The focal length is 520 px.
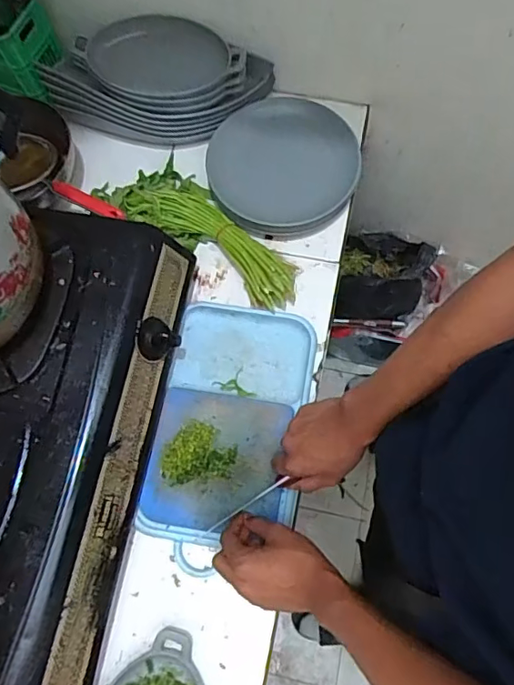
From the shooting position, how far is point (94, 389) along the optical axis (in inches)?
24.11

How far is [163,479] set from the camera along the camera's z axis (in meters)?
0.660

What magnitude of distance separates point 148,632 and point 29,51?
79.1cm

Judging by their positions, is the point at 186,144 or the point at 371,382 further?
the point at 186,144

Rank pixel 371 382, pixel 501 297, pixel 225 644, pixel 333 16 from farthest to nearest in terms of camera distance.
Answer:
1. pixel 333 16
2. pixel 225 644
3. pixel 371 382
4. pixel 501 297

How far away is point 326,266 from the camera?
2.507 feet

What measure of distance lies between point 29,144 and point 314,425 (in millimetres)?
590

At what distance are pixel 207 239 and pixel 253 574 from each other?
18.08 inches

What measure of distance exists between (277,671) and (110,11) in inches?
55.20

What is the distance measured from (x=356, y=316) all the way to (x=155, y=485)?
25.70 inches

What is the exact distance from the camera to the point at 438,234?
113.8 centimetres

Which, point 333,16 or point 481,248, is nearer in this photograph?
point 333,16

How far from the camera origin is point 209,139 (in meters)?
0.829

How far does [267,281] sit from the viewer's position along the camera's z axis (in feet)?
2.348

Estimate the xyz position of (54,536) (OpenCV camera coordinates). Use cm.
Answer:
(-20.9, 20.0, 56.9)

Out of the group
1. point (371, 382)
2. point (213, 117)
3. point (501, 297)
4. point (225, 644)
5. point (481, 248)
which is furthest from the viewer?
point (481, 248)

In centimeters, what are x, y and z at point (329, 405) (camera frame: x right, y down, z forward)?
(8.3, 7.1, 59.5)

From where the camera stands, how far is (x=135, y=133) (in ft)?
2.692

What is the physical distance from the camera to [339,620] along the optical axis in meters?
0.494

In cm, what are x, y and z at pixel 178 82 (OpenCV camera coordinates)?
(-12.0, -40.1, 79.5)

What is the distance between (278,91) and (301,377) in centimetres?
48.9

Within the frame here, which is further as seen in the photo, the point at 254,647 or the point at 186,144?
the point at 186,144

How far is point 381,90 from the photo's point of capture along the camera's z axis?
0.815 metres
